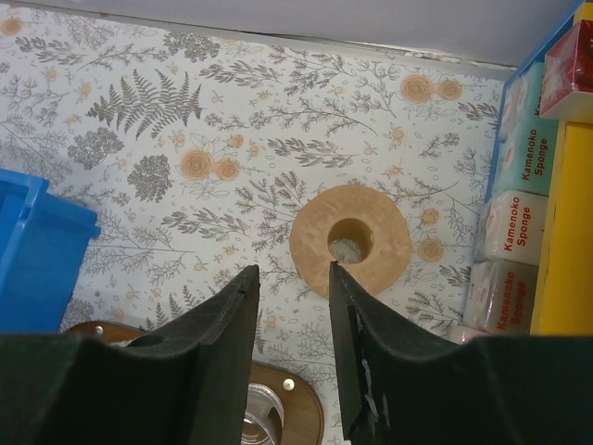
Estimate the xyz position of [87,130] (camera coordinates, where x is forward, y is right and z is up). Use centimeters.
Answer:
(47.5, -27.6, 12.7)

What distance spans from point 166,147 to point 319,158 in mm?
195

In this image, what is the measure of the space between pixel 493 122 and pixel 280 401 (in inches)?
15.86

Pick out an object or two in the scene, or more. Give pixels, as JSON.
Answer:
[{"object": "tan cardboard roll", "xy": [351, 237]}]

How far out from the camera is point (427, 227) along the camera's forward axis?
0.420 meters

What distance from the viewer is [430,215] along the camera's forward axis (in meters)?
0.423

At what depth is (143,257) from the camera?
0.438 m

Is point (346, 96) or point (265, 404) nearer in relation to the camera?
point (265, 404)

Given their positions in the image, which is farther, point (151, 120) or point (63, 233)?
point (151, 120)

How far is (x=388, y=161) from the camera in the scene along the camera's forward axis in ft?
1.437

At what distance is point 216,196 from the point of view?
446 millimetres

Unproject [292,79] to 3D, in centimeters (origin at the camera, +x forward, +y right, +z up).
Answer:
(46.7, -0.6, 19.0)

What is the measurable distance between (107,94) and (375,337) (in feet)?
1.733

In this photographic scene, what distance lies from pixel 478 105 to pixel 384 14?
0.524 ft

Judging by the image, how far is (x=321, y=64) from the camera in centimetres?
46.8

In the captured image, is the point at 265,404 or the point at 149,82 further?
the point at 149,82

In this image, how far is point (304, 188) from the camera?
44.0 centimetres

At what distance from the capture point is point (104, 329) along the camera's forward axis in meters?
0.398
